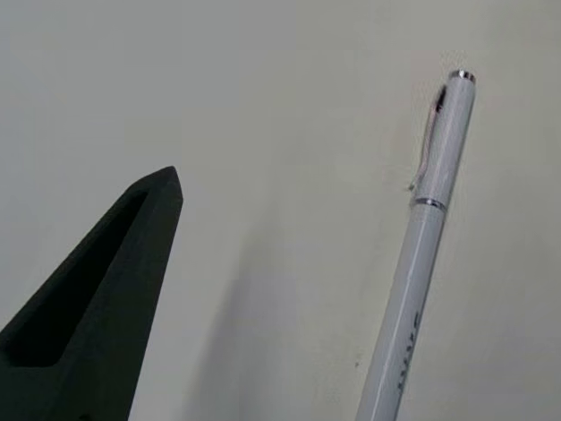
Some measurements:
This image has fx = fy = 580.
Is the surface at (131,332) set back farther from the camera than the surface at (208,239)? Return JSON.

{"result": false}

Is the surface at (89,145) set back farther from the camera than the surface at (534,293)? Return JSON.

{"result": true}

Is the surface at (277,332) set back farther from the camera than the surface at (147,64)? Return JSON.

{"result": false}

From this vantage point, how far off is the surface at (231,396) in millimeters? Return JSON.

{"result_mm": 157}

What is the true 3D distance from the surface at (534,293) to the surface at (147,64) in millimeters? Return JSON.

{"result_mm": 153}

